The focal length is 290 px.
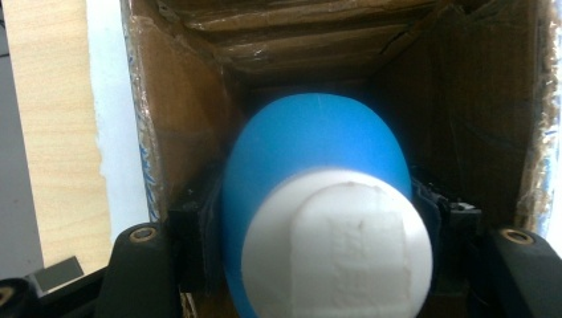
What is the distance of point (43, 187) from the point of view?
273mm

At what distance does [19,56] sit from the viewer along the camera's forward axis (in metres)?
0.264

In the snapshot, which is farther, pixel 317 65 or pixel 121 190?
pixel 121 190

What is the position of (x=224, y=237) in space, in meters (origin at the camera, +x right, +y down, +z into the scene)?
(-0.017, 0.023, 0.084)

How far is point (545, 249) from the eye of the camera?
2.34 inches

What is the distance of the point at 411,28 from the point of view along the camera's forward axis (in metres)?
0.123

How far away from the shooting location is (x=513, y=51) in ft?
0.252

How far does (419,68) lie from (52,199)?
0.326 m

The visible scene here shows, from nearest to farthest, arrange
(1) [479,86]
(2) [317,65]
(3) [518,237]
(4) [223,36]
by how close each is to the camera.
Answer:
(3) [518,237], (1) [479,86], (4) [223,36], (2) [317,65]

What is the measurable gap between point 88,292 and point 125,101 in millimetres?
224

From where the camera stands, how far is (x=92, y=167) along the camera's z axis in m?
0.265

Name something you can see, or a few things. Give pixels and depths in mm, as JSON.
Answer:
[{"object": "open cardboard box", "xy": [179, 119], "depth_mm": 95}]

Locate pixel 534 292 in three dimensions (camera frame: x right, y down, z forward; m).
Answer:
(0.045, 0.024, 0.051)

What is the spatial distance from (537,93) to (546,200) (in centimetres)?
2.8

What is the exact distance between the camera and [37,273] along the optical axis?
281 millimetres

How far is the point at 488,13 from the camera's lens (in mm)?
85

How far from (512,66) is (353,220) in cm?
6.6

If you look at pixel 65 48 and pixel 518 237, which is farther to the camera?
pixel 65 48
